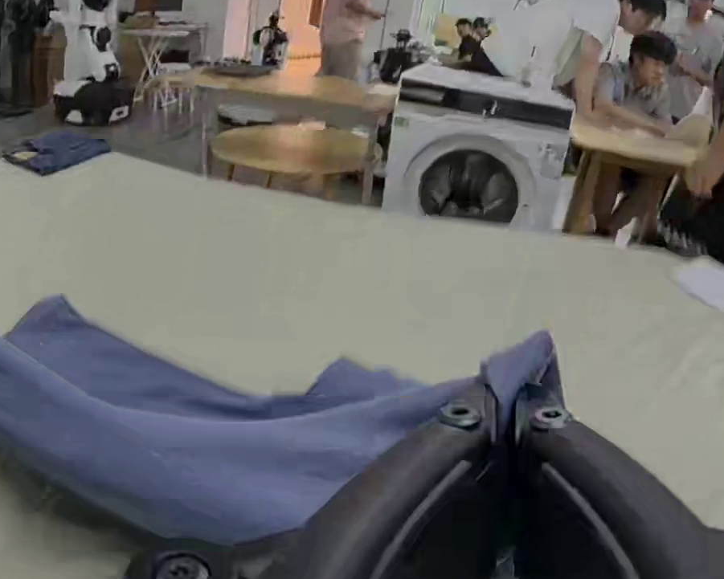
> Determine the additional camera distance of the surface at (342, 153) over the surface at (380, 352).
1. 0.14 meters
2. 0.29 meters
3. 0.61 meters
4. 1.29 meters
4. 1.29 meters
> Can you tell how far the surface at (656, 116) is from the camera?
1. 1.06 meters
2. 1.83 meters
2. 1.83 meters
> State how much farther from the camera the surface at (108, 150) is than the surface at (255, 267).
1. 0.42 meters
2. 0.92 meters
1. 0.42 meters
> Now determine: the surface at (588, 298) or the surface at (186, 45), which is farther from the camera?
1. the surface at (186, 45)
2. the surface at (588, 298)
1. the surface at (186, 45)
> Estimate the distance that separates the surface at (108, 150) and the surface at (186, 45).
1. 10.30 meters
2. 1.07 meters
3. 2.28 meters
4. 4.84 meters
4. 4.84 meters
